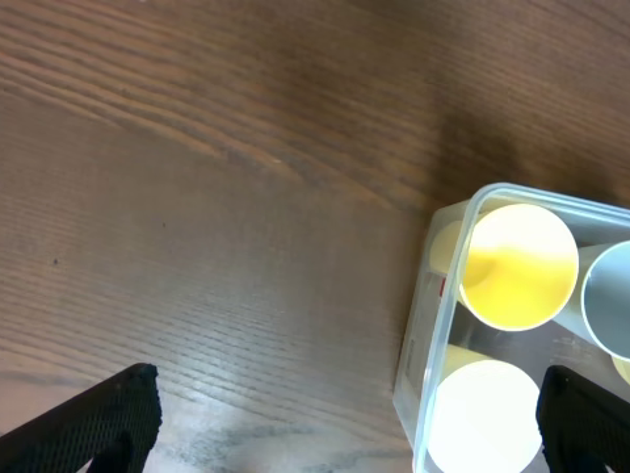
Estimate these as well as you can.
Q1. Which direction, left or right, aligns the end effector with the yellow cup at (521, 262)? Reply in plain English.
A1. I'd say right.

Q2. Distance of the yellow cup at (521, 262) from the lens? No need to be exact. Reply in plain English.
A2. I'd say 30 centimeters.

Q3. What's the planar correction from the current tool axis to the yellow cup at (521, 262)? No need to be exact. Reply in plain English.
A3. Go 13 centimeters right and 8 centimeters down.

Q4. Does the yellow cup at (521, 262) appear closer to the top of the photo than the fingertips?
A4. Yes.

